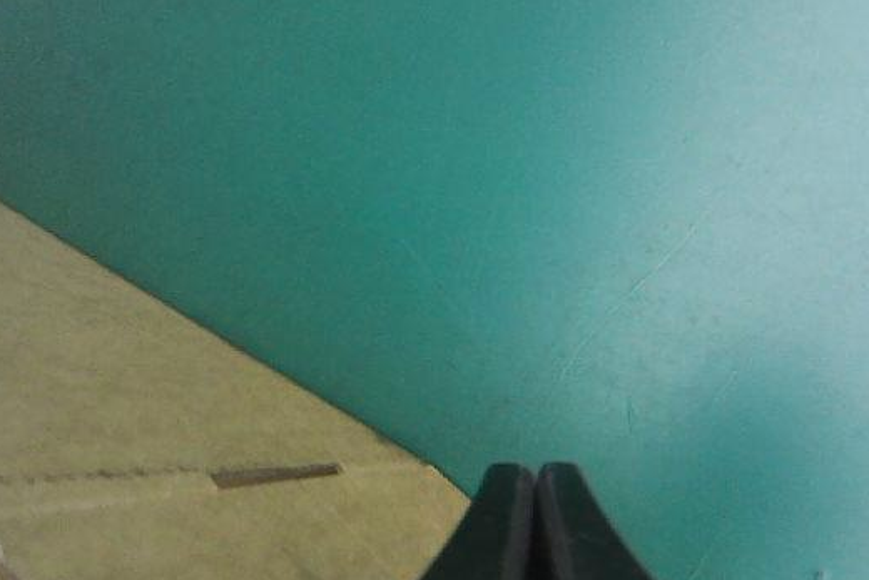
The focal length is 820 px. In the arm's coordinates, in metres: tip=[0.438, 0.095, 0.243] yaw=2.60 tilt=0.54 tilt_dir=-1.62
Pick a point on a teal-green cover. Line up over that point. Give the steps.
Teal-green cover: at (682, 219)
Spot straight below the gripper: (654, 455)
Gap right in the picture ≈ 0.010 m
Gap up in the picture ≈ 0.079 m
Picture right, in the arm's axes = (cos(yaw), sin(yaw)) = (cos(2.60), sin(2.60)) = (-0.857, 0.516)
Picture up, in the arm's axes = (-sin(yaw), cos(yaw)) = (-0.516, -0.857)
Move = gap right × picture right + gap up × picture up = 0.010 × (-0.857, 0.516) + 0.079 × (-0.516, -0.857) = (-0.049, -0.063) m
Goal = tip + move = (0.438, 0.095) + (-0.049, -0.063) = (0.389, 0.032) m
Length of the move = √((-0.049)² + (-0.063)²) = 0.080 m
Lined up before moving (within 0.02 m)? 0.080 ≥ 0.02, so no
